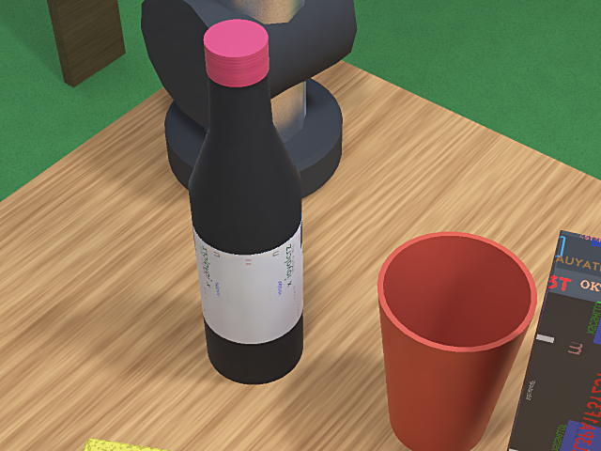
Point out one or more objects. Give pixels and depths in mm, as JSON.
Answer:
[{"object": "bottle", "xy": [247, 216], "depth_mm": 528}]

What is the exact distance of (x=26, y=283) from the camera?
2.254ft

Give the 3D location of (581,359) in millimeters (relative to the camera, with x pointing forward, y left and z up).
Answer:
(455, -123, -58)

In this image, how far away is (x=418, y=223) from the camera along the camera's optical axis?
72.3cm

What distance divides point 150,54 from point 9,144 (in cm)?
158.8

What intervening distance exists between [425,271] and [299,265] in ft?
0.230

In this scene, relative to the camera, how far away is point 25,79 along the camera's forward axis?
2.363 meters

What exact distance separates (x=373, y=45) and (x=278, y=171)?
1.964 m

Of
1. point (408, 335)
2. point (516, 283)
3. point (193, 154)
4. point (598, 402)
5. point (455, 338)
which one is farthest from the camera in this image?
point (193, 154)

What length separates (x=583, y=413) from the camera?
481mm

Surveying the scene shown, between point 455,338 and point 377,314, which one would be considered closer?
point 455,338

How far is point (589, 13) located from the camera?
8.288ft

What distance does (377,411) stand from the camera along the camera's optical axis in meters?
0.614

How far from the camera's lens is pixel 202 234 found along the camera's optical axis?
55.0cm

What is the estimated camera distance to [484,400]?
547 millimetres

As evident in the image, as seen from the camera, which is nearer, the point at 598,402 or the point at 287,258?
the point at 598,402

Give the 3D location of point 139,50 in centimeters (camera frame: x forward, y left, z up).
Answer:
(243.7, 37.6, 40.9)

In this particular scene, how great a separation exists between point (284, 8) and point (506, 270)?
220 millimetres
